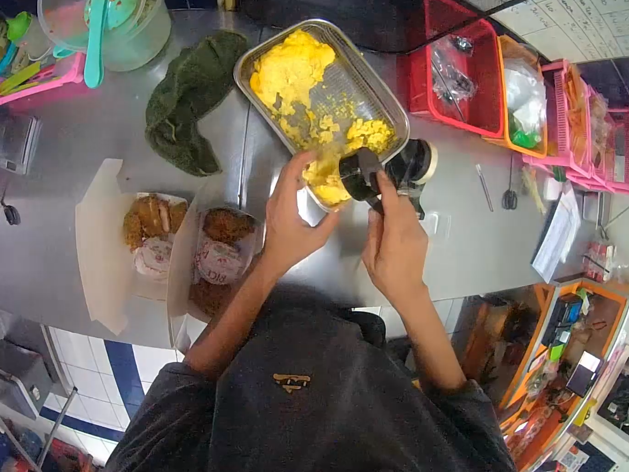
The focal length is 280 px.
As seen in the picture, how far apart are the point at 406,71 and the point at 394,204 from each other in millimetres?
387

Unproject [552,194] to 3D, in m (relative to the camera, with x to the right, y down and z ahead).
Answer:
(0.771, -0.120, 0.670)

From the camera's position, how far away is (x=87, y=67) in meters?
0.228

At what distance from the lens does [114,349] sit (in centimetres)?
130.2

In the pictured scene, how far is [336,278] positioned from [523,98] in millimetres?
629

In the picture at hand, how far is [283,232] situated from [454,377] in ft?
1.060

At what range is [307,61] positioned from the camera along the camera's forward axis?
1.407ft

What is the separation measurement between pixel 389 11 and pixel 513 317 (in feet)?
5.401

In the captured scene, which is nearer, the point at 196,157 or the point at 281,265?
the point at 281,265

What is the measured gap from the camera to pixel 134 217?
0.397m

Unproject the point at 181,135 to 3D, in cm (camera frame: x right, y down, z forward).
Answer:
(-22.5, -16.7, 41.9)

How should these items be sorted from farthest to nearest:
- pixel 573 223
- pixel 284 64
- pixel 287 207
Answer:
pixel 573 223, pixel 284 64, pixel 287 207

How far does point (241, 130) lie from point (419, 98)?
343mm

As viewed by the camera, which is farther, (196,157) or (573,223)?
(573,223)

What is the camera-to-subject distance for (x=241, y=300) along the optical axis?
357mm

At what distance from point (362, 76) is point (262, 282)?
39.5 cm

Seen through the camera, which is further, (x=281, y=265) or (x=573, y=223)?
(x=573, y=223)

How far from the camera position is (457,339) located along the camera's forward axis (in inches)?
69.92

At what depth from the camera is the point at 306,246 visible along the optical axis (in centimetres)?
35.4

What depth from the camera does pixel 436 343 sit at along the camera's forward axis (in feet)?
1.157

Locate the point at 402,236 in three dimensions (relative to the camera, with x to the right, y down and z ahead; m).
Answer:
(0.097, 0.001, 0.302)

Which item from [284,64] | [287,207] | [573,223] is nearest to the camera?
[287,207]

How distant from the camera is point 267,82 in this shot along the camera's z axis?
42.1 centimetres
